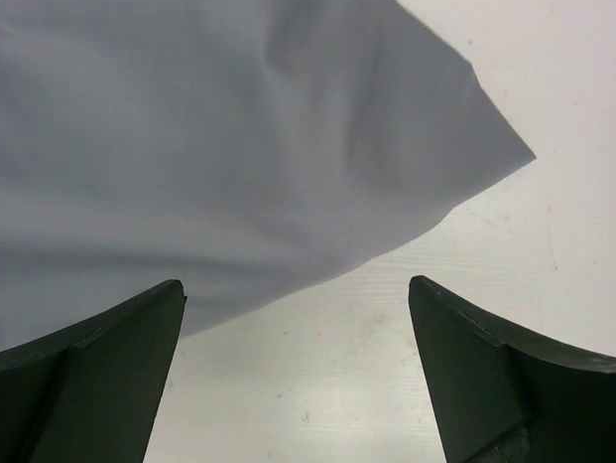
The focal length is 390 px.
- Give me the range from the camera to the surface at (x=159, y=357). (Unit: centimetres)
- 12.5 cm
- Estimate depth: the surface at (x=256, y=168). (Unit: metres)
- 0.371 m
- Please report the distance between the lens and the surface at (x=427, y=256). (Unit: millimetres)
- 378 mm
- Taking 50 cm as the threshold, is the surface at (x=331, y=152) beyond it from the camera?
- no
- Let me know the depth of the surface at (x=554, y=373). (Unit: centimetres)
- 6.2 cm
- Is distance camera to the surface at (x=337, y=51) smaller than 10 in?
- no
